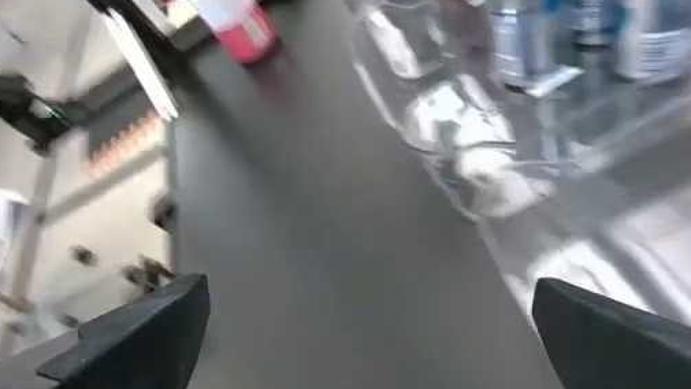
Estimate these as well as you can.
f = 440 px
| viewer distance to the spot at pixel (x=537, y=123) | 14.1 in |
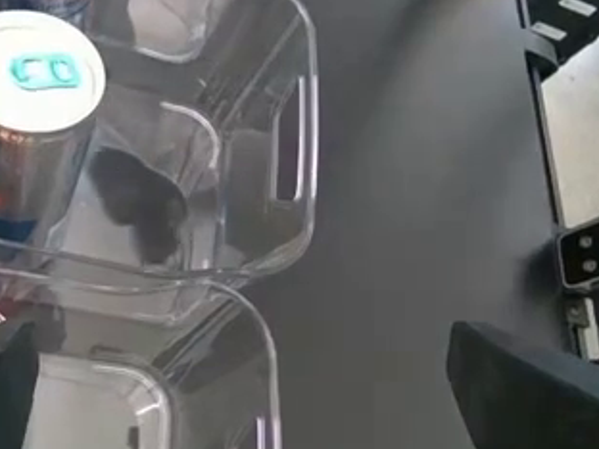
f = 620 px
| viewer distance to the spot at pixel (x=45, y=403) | 11.2 in |
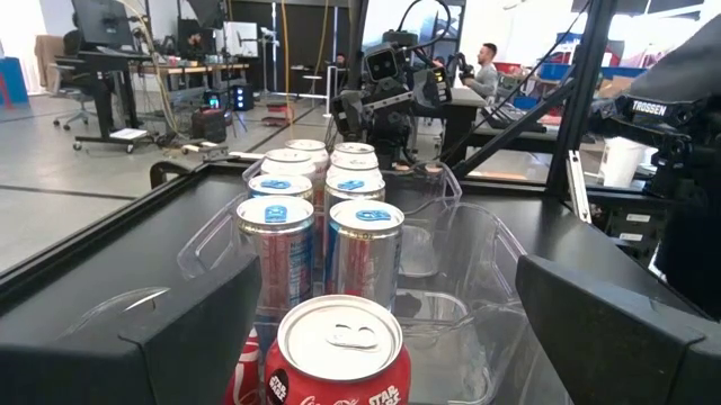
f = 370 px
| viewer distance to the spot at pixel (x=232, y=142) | 173.0 in |
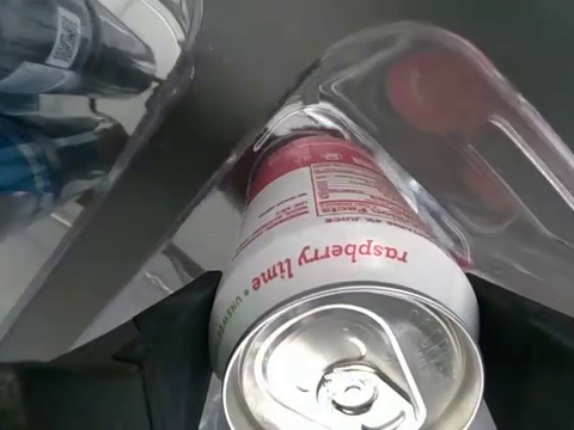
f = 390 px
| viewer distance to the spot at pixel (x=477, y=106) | 8.0 in |
